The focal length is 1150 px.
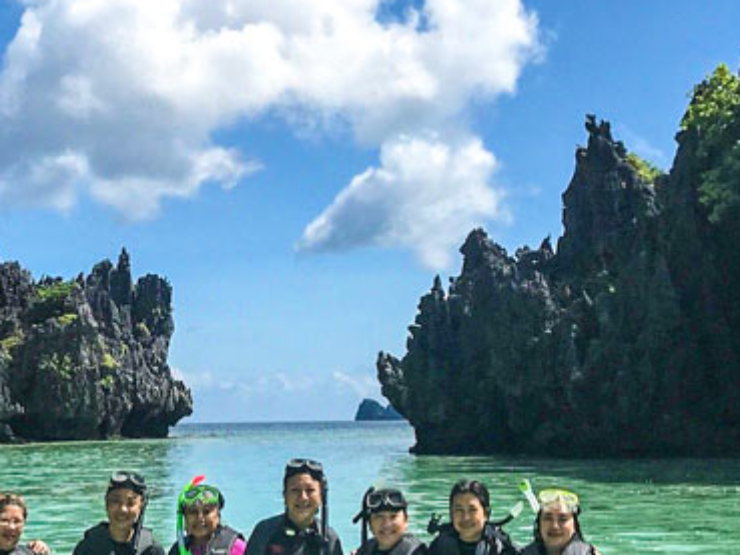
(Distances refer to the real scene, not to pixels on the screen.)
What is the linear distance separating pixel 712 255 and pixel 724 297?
2.00 metres

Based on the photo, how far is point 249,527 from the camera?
23.1 metres

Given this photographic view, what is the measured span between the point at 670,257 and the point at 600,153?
21.2 m

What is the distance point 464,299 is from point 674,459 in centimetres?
2933

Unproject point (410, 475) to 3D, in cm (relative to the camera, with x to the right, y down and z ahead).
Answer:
(151, 759, 4402)

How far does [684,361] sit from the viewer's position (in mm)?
54087

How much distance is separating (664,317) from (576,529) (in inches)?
1840

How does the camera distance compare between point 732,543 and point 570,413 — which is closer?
point 732,543

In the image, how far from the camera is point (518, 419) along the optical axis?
2676 inches

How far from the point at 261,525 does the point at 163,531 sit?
14912 mm

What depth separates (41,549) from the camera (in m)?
9.44

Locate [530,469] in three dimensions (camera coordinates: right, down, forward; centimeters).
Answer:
(628, 762, 4600)

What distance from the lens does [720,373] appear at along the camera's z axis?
54.0 meters

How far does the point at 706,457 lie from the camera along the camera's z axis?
5230cm

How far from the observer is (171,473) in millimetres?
46369

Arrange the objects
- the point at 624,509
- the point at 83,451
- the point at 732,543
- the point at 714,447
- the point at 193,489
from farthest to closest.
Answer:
the point at 83,451, the point at 714,447, the point at 624,509, the point at 732,543, the point at 193,489

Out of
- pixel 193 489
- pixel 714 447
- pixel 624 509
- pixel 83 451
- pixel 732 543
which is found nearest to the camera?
pixel 193 489

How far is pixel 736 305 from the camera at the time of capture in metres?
54.4

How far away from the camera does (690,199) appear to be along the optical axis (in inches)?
2176

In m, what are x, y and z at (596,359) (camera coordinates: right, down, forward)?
(11.00, 4.06, 57.57)

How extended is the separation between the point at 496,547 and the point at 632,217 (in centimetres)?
6476

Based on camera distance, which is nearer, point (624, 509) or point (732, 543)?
point (732, 543)
